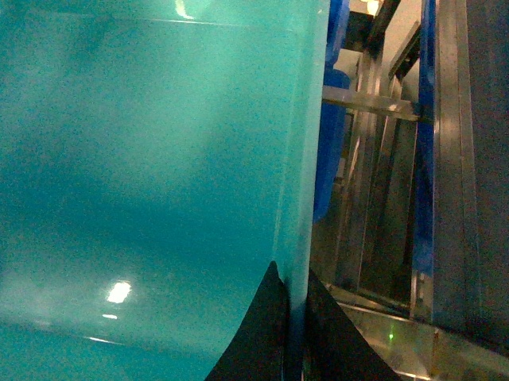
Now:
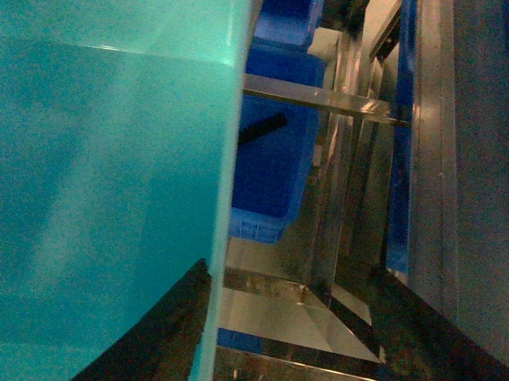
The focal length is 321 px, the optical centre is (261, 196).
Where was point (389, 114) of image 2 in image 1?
[413, 113]
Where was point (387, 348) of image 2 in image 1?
on the gripper
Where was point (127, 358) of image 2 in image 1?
on the gripper
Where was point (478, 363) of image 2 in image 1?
on the gripper
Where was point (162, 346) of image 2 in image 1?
on the gripper
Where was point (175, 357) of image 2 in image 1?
on the gripper
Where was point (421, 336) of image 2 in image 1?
on the gripper
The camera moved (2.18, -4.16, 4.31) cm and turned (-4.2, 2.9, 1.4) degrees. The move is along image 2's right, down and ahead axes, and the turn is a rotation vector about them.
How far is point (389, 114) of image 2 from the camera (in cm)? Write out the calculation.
In image 1: (413, 113)
Lens distortion: small
Without the rotation = (413, 113) rotated by (4.2, -2.9, -1.4) degrees = (394, 86)
Parallax in y = 86 - 114 = -28 px
Pixels from centre = 86 - 196 = -110 px
Depth = (focal length × move down - pixels from centre × move ahead) / parallax = (321 × (-4.16) - (-110) × 4.31) / (-28) = (-1335.36 - (-474.1)) / (-28) = -861.26 / (-28) = 30.8 cm
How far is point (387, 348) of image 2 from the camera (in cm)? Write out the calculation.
In image 1: it moves with the camera, so can't triangulate
Depth ≈ 8.7 cm
